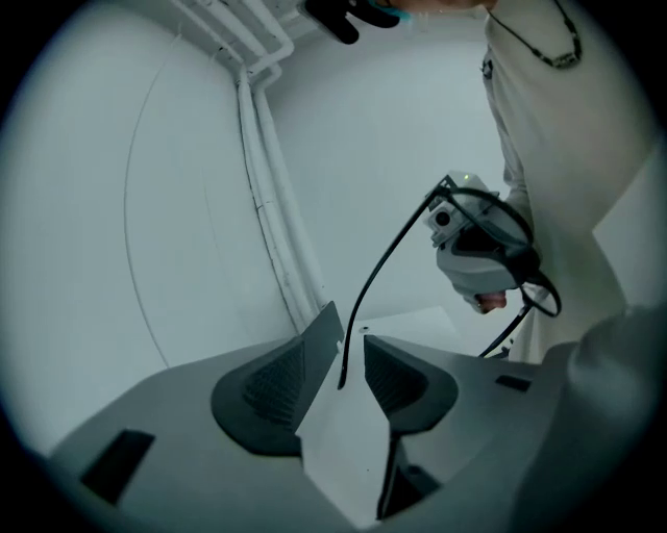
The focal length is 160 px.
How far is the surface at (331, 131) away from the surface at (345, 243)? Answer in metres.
0.649 metres

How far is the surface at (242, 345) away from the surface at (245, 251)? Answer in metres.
0.354 metres

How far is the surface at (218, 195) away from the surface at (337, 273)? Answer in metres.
0.663 metres

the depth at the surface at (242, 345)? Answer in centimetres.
43.0 centimetres

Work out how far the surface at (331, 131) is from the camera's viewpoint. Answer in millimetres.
740 millimetres

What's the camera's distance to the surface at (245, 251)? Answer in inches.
23.1 inches

